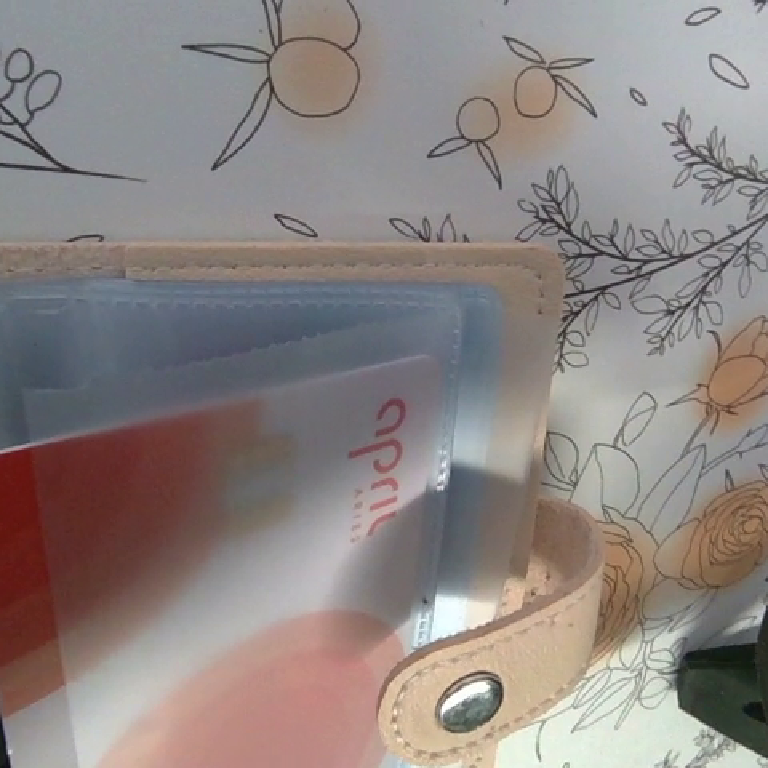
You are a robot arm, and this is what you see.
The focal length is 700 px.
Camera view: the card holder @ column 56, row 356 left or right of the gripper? Left.
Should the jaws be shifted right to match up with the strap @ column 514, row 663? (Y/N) Y.
